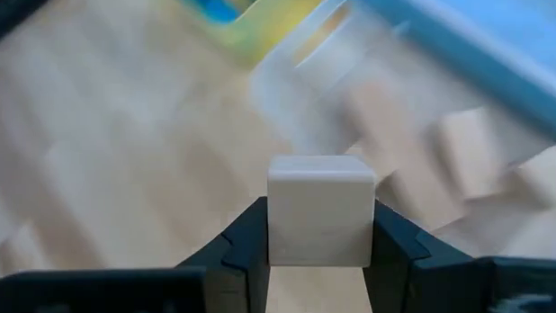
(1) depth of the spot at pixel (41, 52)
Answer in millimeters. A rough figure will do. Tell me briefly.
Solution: I'd say 330mm.
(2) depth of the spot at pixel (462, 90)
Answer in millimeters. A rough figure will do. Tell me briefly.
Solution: I'd say 231mm.
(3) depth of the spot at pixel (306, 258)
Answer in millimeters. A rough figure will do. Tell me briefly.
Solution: I'd say 85mm.
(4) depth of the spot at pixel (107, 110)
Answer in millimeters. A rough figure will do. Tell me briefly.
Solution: I'd say 291mm.
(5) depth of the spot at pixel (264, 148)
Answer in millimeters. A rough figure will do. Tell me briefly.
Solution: I'd say 250mm.
